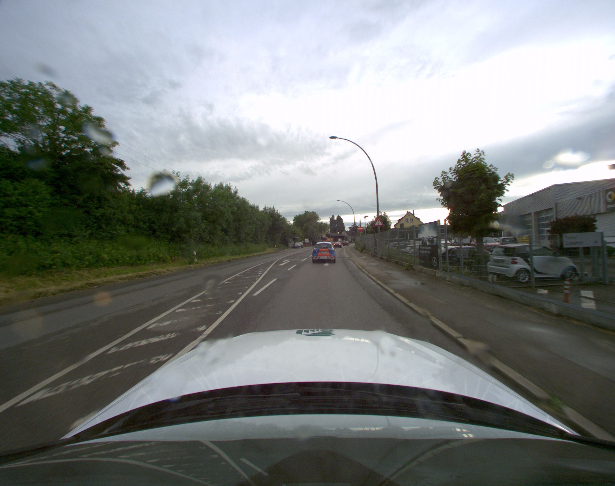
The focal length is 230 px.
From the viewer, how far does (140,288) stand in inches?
324

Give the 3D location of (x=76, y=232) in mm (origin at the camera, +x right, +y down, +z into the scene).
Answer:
(-11343, -452, 11089)

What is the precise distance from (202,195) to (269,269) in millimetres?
13074

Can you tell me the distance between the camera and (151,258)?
45.8 feet

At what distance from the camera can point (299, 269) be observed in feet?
41.2

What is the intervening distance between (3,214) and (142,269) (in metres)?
5.13

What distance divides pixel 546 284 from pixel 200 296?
1189 cm

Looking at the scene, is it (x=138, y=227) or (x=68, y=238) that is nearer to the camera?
(x=68, y=238)

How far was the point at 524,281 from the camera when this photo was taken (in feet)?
29.9

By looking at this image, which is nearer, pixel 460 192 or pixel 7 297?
pixel 7 297

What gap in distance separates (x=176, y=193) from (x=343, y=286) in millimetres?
15379

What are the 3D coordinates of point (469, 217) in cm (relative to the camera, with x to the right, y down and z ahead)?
(665, -103, 972)

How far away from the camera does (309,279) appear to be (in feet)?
30.6

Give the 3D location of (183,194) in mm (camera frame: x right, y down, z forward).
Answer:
(-10196, -3665, 18275)

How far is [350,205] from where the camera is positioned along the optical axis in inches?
1919

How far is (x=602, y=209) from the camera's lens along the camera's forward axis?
17.9 meters

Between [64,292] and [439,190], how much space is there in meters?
15.2

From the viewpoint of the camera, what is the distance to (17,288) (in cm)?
735

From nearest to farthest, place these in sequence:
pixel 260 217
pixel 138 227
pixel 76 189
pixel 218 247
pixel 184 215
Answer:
pixel 76 189, pixel 138 227, pixel 184 215, pixel 218 247, pixel 260 217

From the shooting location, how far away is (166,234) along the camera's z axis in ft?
56.2

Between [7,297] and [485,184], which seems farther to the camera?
[485,184]

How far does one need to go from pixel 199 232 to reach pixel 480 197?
64.8 feet

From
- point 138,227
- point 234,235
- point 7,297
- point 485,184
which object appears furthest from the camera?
point 234,235
